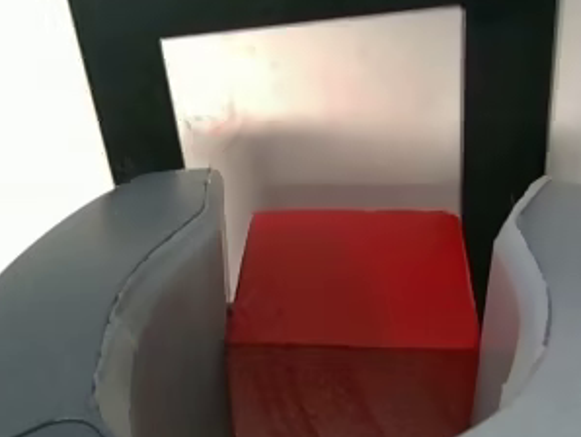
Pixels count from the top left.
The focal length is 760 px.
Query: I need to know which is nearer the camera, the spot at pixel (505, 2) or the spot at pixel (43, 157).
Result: The nearer one is the spot at pixel (505, 2).
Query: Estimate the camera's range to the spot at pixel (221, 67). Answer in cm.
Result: It's about 16.3 cm away.
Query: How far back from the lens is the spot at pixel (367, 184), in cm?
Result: 17.5 cm.
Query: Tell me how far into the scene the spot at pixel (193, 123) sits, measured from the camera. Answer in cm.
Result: 17.0 cm from the camera.
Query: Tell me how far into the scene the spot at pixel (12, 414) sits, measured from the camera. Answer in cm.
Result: 7.7 cm.
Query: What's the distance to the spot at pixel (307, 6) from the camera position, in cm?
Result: Depth: 15.6 cm.
